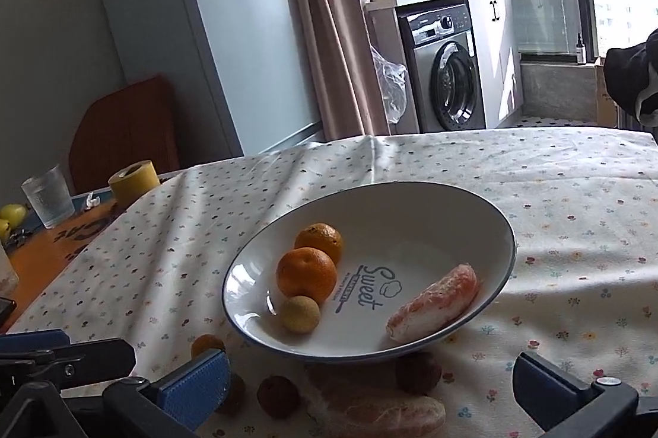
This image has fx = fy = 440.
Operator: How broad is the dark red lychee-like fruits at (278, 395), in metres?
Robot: 0.03
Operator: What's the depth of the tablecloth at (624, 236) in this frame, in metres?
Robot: 0.32
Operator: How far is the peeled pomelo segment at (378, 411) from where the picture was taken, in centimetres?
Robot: 22
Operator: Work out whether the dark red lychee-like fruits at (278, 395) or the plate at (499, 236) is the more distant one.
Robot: plate
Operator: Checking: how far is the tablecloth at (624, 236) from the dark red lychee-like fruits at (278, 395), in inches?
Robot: 11
